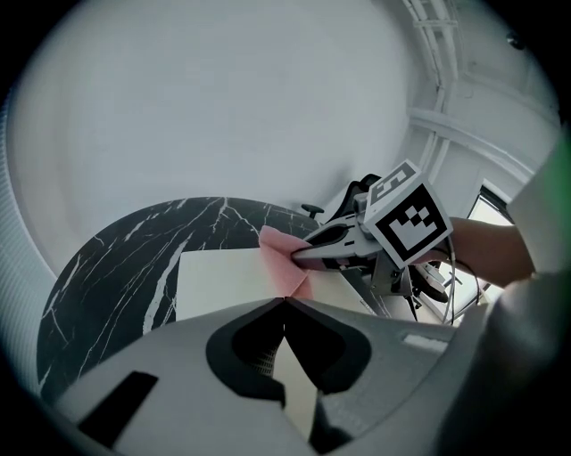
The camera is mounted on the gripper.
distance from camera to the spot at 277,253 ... 20.9 cm
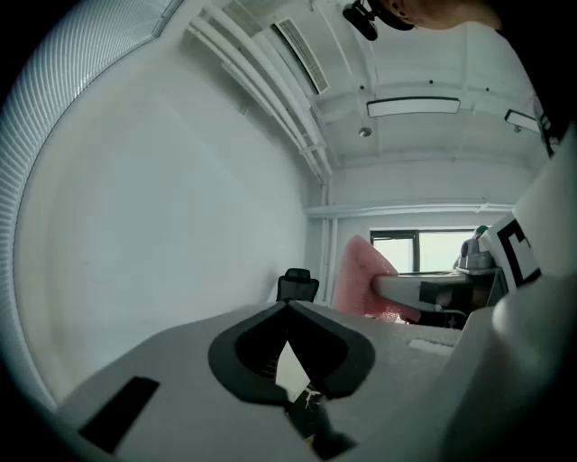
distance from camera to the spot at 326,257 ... 239.4 cm
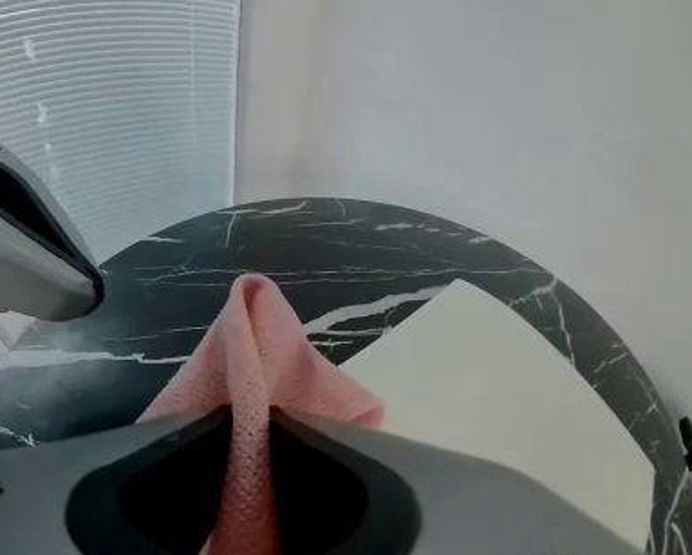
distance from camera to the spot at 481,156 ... 72.5 cm
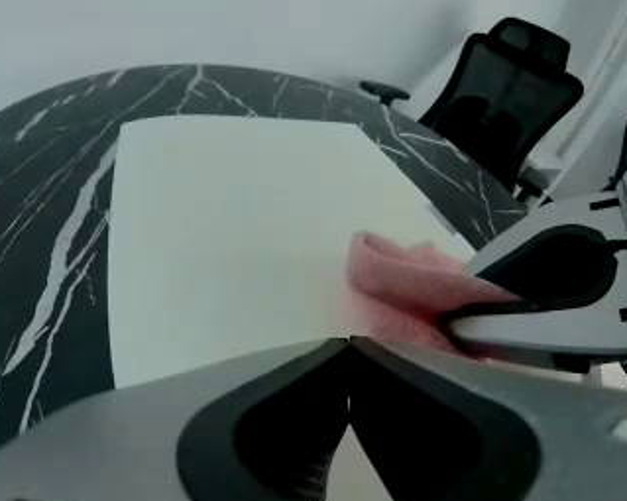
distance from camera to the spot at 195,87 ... 42.9 cm
